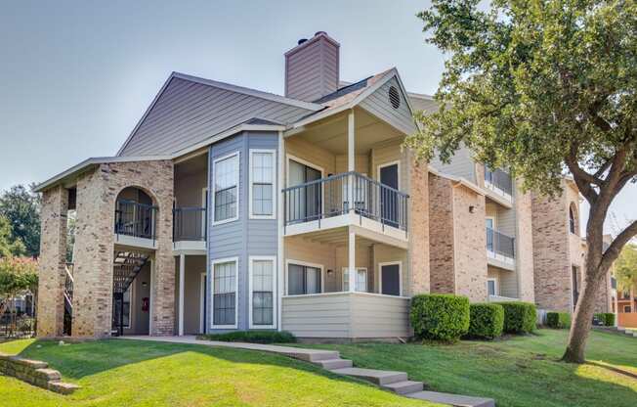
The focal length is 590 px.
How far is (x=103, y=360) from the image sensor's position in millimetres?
11758

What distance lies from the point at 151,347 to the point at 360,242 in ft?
22.1

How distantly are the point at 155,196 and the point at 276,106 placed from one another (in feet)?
14.7

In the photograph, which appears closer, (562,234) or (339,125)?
(339,125)

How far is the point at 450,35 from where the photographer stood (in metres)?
15.5

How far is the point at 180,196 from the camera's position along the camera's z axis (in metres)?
20.2

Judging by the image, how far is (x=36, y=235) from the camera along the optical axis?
55.6m

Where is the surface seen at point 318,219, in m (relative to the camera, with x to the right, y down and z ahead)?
(-0.01, 0.43, 15.95)

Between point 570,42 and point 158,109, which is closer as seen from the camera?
point 570,42

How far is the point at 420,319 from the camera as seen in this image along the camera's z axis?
51.0ft

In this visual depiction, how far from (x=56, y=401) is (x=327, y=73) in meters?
12.9

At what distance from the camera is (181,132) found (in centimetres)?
2078

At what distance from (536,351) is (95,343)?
37.3 feet

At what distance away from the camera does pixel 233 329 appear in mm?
15492

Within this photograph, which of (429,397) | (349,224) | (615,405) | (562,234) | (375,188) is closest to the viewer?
(429,397)

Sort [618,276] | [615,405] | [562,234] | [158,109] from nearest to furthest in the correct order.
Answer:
1. [615,405]
2. [158,109]
3. [562,234]
4. [618,276]

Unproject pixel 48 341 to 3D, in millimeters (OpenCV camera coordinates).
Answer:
(-7357, 3765, 16172)

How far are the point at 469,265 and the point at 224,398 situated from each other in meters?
13.8

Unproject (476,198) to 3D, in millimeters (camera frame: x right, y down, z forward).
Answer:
(5804, -198, 21844)

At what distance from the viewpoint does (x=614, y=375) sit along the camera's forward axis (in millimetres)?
13188

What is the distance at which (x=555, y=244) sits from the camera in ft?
92.5

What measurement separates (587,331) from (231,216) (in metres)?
9.52

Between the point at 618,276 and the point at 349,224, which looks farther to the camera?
the point at 618,276
